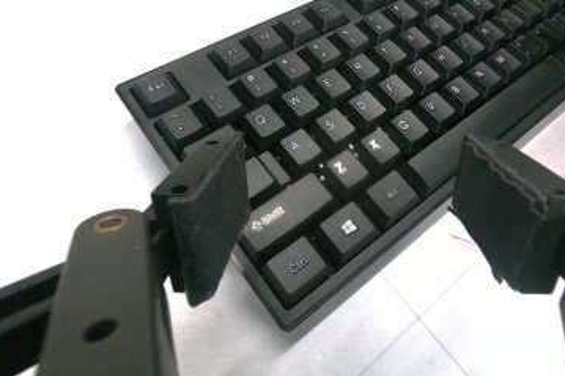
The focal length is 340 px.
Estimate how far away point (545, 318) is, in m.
0.141
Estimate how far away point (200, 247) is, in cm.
7.8
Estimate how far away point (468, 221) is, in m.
0.100
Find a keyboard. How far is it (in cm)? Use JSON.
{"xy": [354, 84], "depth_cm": 16.3}
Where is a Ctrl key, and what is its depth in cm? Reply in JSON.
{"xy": [298, 271], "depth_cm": 12.1}
